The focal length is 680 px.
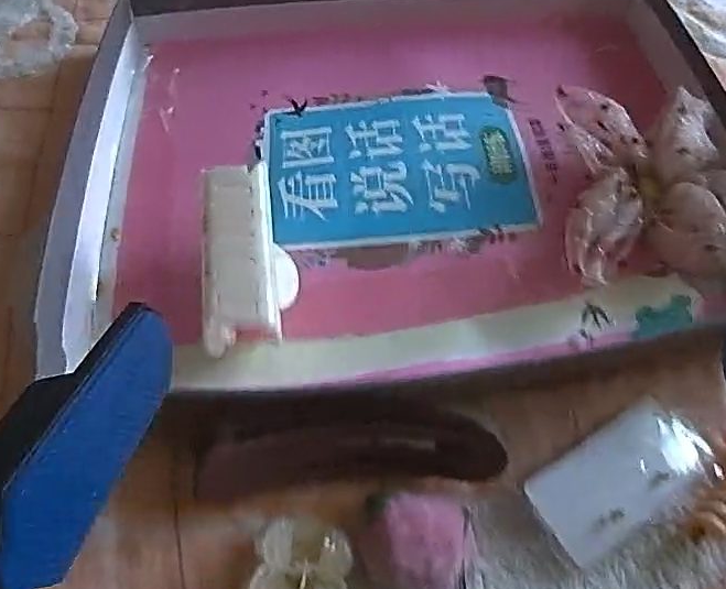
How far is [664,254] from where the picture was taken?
0.264m

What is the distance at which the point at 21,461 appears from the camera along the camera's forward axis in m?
0.076

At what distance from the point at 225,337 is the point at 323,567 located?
8.6 centimetres

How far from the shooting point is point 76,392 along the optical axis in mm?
90

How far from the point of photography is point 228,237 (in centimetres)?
24.9

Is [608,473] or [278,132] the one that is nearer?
[608,473]

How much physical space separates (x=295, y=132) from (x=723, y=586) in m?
0.278

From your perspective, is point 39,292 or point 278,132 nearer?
point 39,292

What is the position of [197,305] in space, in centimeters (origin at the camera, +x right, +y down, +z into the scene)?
(-6.9, 0.6, 27.9)

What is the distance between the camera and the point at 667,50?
1.069ft

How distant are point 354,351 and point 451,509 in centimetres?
7.6

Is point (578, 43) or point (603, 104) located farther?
point (578, 43)

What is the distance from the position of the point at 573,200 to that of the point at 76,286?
0.726 feet

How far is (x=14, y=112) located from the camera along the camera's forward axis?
32.7 cm

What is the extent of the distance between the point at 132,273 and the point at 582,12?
286mm

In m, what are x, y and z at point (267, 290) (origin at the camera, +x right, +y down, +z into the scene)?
(-0.034, -0.001, 0.243)

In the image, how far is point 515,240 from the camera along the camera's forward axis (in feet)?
0.953

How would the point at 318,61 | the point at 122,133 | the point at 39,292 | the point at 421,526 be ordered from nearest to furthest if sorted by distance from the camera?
the point at 421,526
the point at 39,292
the point at 122,133
the point at 318,61

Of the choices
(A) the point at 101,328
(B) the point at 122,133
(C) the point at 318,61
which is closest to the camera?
(A) the point at 101,328

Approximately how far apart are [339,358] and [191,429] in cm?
6.4

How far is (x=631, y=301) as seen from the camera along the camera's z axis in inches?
10.72

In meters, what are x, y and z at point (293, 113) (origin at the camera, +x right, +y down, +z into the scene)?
(-0.035, -0.089, 0.328)

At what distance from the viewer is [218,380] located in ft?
0.852
